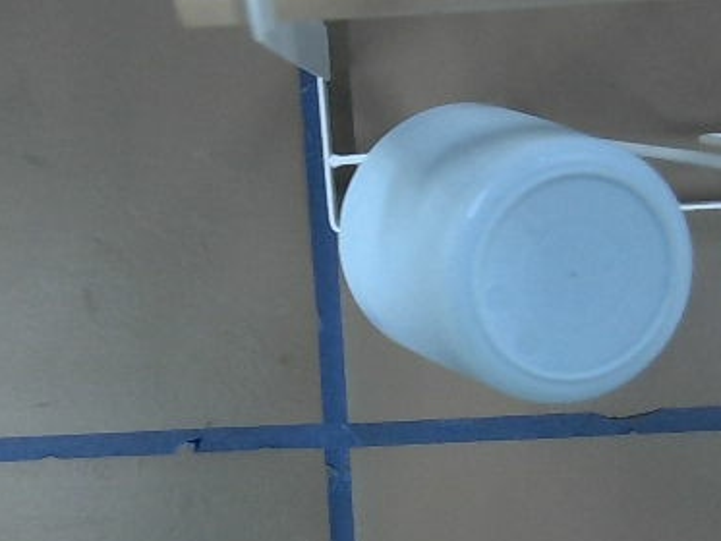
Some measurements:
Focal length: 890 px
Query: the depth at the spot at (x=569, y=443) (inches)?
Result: ~13.8 in
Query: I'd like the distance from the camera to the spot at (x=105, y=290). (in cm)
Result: ~35.2 cm
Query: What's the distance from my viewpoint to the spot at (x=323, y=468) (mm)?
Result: ~357 mm
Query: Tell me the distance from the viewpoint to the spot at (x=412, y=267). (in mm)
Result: ~202 mm
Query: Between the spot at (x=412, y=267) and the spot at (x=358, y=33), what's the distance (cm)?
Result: ~15.5 cm
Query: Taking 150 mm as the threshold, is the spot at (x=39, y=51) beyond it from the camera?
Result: yes
